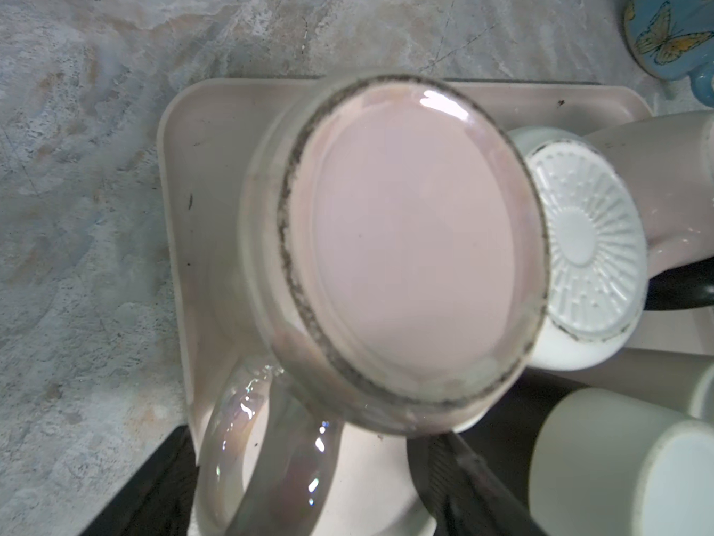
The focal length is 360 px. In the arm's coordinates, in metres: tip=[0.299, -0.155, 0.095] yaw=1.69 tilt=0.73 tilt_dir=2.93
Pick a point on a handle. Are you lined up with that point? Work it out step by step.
Handle: pixel (269, 515)
Going straight down, the gripper lands at: (306, 445)
Error right in the picture ≈ -0.011 m
Error up in the picture ≈ -0.010 m
Picture right, in the arm's axes = (cos(yaw), sin(yaw)) = (cos(1.69), sin(1.69)) = (-0.119, 0.993)
Picture up, in the arm's axes = (-sin(yaw), cos(yaw)) = (-0.993, -0.119)
Move = error right * picture right + error up * picture up = -0.011 * (-0.119, 0.993) + (-0.010) * (-0.993, -0.119) = (0.011, -0.010) m
New position = tip + move = (0.299, -0.155) + (0.011, -0.010) = (0.310, -0.165) m
Length of the move = sqrt(0.011^2 + (-0.010)^2) = 0.015 m
Lined up (within 0.02 m)? 0.015 < 0.02, so yes
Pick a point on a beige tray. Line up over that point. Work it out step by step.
Beige tray: pixel (216, 119)
Going straight down, the gripper lands at: (306, 445)
Error right in the picture ≈ -0.026 m
Error up in the picture ≈ 0.128 m
Picture right, in the arm's axes = (cos(yaw), sin(yaw)) = (cos(1.69), sin(1.69)) = (-0.119, 0.993)
Picture up, in the arm's axes = (-sin(yaw), cos(yaw)) = (-0.993, -0.119)
Move = error right * picture right + error up * picture up = -0.026 * (-0.119, 0.993) + 0.128 * (-0.993, -0.119) = (-0.124, -0.041) m
New position = tip + move = (0.299, -0.155) + (-0.124, -0.041) = (0.175, -0.196) m
Length of the move = sqrt((-0.124)^2 + (-0.041)^2) = 0.131 m
Lined up already (within 0.02 m)? 0.131 >= 0.02, so no
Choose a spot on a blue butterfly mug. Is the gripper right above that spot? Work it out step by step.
Blue butterfly mug: pixel (691, 20)
Going straight down, the gripper lands at: (306, 445)
Error right in the picture ≈ 0.327 m
Error up in the picture ≈ 0.243 m
Picture right, in the arm's axes = (cos(yaw), sin(yaw)) = (cos(1.69), sin(1.69)) = (-0.119, 0.993)
Picture up, in the arm's axes = (-sin(yaw), cos(yaw)) = (-0.993, -0.119)
Move = error right * picture right + error up * picture up = 0.327 * (-0.119, 0.993) + 0.243 * (-0.993, -0.119) = (-0.280, 0.296) m
New position = tip + move = (0.299, -0.155) + (-0.280, 0.296) = (0.019, 0.141) m
Length of the move = sqrt((-0.280)^2 + 0.296^2) = 0.407 m
Lined up (within 0.02 m)? 0.407 >= 0.02, so no
